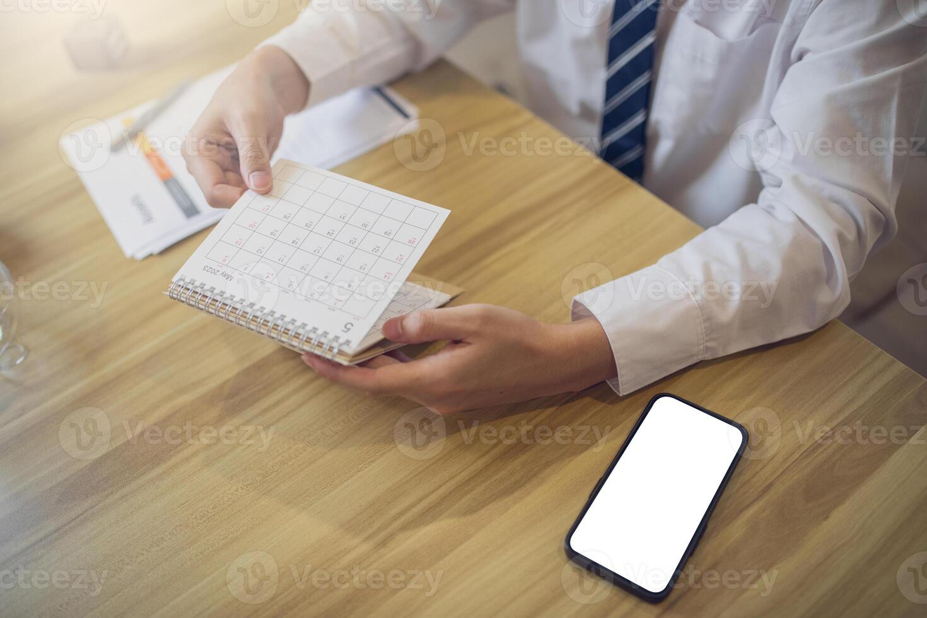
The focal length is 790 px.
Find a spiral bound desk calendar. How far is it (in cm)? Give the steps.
Pixel: (316, 262)
Endpoints: (174, 276), (422, 254)
Apparent size = sqrt((422 - 174)^2 + (276 - 254)^2) = 249 px
Actual size ≈ 15.3 cm
Depth = focal length * actual size / apparent size = 790 * 15.3 / 249 = 48.5 cm
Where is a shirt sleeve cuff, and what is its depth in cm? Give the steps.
Pixel: (645, 325)
Endpoints: (603, 284), (687, 366)
Apparent size = sqrt((687 - 603)^2 + (366 - 284)^2) = 117 px
Actual size ≈ 7.6 cm
Depth = focal length * actual size / apparent size = 790 * 7.6 / 117 = 51.3 cm
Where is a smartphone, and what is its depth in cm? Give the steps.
Pixel: (656, 497)
Endpoints: (606, 578), (708, 412)
Apparent size = sqrt((708 - 606)^2 + (578 - 412)^2) = 195 px
Actual size ≈ 11.5 cm
Depth = focal length * actual size / apparent size = 790 * 11.5 / 195 = 46.6 cm
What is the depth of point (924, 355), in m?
0.649
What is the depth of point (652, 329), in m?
0.509
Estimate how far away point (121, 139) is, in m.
0.686
